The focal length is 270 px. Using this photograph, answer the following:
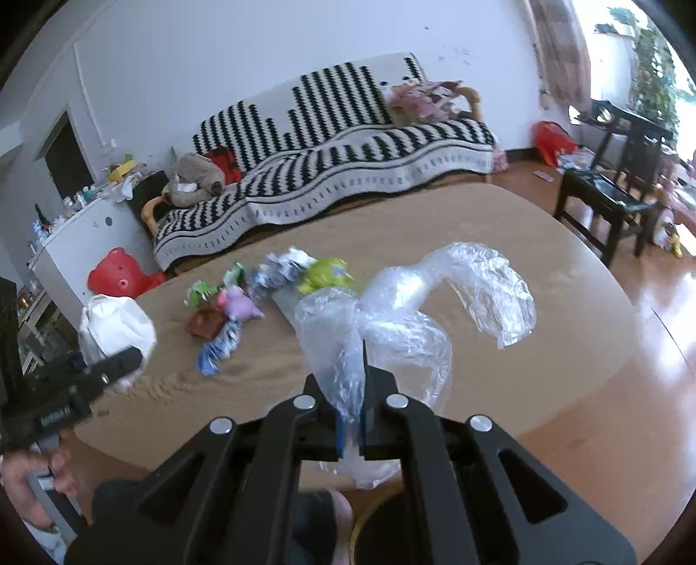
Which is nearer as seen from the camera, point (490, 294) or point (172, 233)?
point (490, 294)

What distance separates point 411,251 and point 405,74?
4.523ft

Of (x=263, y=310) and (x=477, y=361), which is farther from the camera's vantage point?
(x=263, y=310)

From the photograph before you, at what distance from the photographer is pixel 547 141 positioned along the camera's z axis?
4.677 feet

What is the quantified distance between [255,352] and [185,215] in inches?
40.82

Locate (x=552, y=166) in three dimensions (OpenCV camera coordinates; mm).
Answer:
(1554, -905, 1452)

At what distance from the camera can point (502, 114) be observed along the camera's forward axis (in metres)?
1.426

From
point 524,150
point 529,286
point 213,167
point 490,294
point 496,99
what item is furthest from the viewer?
point 524,150

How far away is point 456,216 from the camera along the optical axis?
0.466 m

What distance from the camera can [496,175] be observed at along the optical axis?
1555 mm

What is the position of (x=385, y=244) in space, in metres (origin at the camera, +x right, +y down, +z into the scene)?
(0.063, -0.071, 0.462)

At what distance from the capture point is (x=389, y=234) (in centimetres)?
48.1

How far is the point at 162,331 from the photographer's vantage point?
0.476 meters

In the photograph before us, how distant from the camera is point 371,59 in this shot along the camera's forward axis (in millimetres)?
1125

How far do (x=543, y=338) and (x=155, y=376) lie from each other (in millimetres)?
600

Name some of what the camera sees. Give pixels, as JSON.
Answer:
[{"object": "clear plastic bag", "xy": [409, 326]}]

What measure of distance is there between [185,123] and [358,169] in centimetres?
130.1

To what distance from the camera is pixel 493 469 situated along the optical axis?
48mm
